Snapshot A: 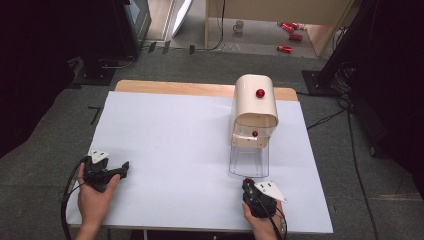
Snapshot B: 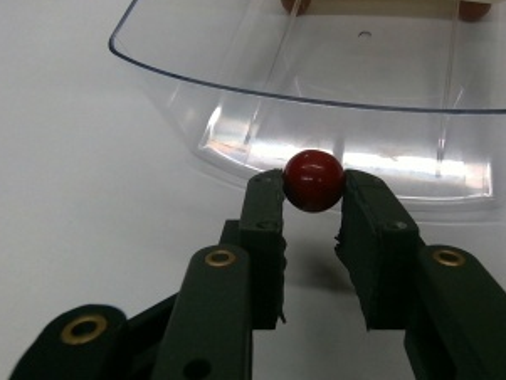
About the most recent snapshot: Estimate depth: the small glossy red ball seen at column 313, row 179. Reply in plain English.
The small glossy red ball seen at column 313, row 179 sits about 0.09 m away.
